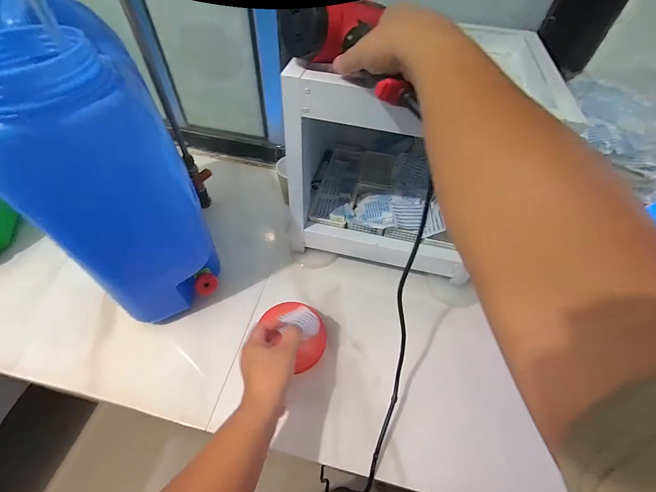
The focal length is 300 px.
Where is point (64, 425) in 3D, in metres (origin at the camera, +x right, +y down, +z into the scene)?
(-0.891, 0.608, 1.029)

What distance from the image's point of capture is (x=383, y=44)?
0.886ft

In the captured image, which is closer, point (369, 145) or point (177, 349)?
point (177, 349)

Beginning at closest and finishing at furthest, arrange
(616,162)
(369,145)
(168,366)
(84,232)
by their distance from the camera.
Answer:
(84,232)
(616,162)
(168,366)
(369,145)

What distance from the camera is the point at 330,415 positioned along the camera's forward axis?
1.577ft

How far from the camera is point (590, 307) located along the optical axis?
0.476 ft

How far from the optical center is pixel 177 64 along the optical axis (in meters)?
0.679

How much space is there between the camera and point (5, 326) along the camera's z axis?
531 millimetres

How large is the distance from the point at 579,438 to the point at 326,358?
1.358ft

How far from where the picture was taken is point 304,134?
44.2 cm

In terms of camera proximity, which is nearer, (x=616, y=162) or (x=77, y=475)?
(x=616, y=162)

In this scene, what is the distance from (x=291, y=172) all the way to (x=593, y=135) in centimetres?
42.6

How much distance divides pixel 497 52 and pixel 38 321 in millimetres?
940

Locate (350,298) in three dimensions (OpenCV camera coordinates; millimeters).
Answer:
(43, 103, 591)

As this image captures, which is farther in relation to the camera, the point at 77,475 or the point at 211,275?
the point at 77,475

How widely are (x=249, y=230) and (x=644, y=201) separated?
66.8 cm

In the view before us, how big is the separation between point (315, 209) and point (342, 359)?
29.6 cm

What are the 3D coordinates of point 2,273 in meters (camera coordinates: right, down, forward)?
(-0.643, 0.054, 0.601)

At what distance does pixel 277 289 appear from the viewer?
23.80 inches

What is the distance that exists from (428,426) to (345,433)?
5.55 inches

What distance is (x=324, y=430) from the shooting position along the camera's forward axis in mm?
467

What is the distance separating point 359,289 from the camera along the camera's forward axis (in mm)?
598

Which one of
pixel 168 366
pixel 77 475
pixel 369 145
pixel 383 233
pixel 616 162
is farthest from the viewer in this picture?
pixel 77 475
